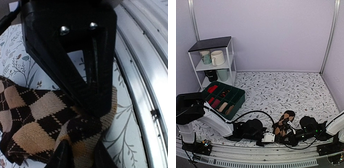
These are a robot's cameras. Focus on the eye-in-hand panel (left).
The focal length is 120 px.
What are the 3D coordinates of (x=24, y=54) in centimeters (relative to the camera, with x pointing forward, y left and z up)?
(20.6, 10.7, 5.5)

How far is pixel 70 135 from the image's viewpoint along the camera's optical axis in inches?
3.28

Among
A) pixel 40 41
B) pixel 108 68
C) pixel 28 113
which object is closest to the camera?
pixel 40 41

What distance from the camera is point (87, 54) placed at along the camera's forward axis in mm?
97

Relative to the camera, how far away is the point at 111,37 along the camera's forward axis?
81mm

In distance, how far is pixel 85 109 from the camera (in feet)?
0.295

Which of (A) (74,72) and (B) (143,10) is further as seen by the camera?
(B) (143,10)

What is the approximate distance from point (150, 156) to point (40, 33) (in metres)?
0.116

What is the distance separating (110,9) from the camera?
77mm

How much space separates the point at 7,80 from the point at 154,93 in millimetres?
188

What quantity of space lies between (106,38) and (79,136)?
69mm

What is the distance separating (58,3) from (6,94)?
13.5 centimetres

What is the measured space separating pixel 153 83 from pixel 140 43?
0.163ft

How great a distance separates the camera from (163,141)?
0.262 feet

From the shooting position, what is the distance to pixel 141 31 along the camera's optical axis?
0.424 feet

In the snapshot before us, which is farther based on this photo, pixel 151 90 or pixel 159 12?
pixel 159 12

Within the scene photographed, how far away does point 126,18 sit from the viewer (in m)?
0.146

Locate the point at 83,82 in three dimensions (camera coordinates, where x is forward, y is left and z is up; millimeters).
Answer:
(78, 0, 1)

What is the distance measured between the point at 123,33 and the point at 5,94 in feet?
0.559

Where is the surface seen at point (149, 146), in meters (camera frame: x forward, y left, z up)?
(0.082, -0.053, -0.051)

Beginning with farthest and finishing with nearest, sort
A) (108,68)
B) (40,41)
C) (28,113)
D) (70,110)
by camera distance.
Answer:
(28,113) > (70,110) > (108,68) > (40,41)

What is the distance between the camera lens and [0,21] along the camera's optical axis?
2.70 inches

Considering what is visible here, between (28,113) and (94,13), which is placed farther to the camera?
(28,113)
